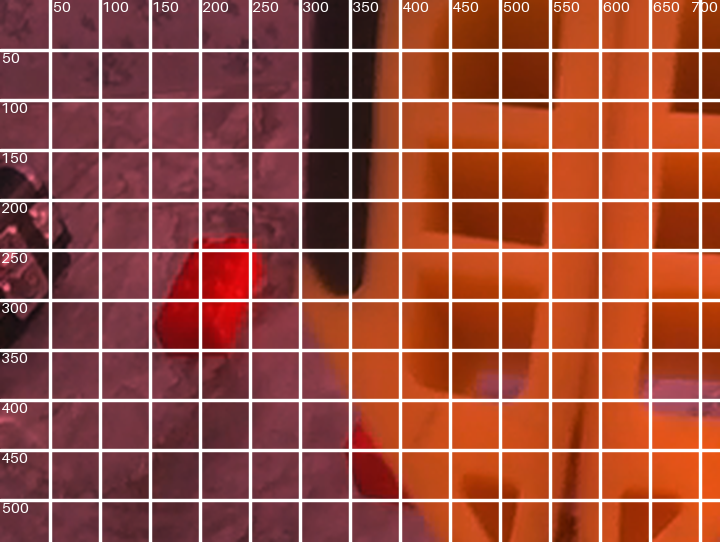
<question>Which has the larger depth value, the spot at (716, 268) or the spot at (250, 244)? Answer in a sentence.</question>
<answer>It would be the spot at (250, 244).</answer>
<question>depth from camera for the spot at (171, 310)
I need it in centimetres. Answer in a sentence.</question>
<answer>Its depth is about 48.7 cm.</answer>
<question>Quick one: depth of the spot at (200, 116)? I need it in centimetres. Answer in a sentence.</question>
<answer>The depth is 67.9 cm.</answer>
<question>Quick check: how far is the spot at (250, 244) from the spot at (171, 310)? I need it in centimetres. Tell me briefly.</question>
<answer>5.7 cm or so.</answer>
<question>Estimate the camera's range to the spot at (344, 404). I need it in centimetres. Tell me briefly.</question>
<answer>44.4 cm or so.</answer>
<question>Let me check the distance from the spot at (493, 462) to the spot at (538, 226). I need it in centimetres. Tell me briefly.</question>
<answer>approx 2.1 cm</answer>
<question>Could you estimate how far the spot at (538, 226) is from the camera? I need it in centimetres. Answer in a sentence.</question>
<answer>It's roughly 9.0 cm from the lens.</answer>
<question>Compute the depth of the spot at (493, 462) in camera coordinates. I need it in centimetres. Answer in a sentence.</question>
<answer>It's 8.4 cm away.</answer>
